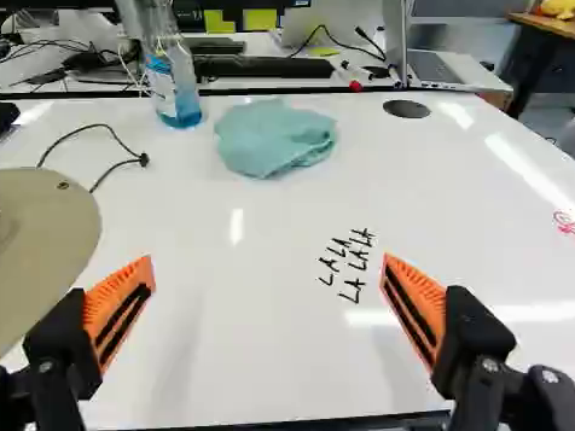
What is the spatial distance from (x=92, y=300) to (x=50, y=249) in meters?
0.18

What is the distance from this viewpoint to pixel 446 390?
4.97 inches

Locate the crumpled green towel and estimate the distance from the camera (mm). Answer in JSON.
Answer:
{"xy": [274, 138], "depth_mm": 422}

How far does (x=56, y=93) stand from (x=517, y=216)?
2.615 feet

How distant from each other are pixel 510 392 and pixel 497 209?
0.33 metres

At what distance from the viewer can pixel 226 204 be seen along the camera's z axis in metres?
0.35

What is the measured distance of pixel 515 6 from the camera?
199.8cm

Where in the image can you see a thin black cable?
(144, 159)

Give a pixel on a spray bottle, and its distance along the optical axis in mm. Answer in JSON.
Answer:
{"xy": [172, 57], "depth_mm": 387}

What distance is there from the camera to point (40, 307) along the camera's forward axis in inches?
8.22

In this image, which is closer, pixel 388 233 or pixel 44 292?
pixel 44 292

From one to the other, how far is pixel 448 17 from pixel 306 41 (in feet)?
5.76

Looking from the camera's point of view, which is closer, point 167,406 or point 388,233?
point 167,406

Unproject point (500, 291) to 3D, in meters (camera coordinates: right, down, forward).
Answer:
(0.200, 0.071, 0.292)

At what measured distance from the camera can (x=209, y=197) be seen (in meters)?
0.36

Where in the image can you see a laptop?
[434, 57]

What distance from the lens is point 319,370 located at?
0.733ft

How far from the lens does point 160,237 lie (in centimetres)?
30.4

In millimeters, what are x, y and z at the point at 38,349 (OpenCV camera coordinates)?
(-90, 49, 98)

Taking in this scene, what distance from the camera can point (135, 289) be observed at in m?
0.16

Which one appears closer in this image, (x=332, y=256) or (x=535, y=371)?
(x=535, y=371)
